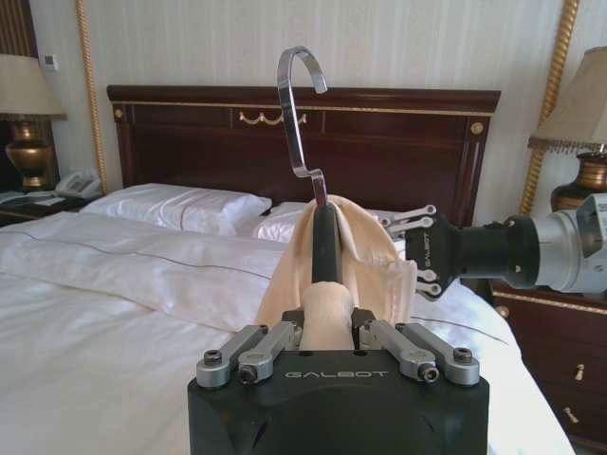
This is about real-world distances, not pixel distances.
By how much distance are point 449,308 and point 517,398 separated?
0.242 metres

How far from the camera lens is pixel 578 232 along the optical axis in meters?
0.306

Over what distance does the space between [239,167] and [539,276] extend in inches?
68.82

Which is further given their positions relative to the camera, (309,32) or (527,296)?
(309,32)

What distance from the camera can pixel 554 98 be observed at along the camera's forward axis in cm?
143.8

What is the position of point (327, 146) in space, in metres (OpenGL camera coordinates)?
(0.105, 0.405, -1.751)

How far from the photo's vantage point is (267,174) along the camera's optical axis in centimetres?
190.0

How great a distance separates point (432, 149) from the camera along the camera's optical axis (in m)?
1.606

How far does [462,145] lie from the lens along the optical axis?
1562 mm

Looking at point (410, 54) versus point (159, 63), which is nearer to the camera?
point (410, 54)

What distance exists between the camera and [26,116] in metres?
2.006

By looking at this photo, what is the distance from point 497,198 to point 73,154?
244.6 cm

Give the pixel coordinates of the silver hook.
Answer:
(292, 121)

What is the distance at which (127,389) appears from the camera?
0.680m

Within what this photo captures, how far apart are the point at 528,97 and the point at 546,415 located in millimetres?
1268

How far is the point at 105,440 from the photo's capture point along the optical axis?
58.0cm

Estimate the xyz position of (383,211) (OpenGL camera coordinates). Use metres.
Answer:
(0.351, 0.094, -1.677)

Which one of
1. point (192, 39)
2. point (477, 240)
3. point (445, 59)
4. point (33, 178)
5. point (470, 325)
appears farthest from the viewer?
point (33, 178)
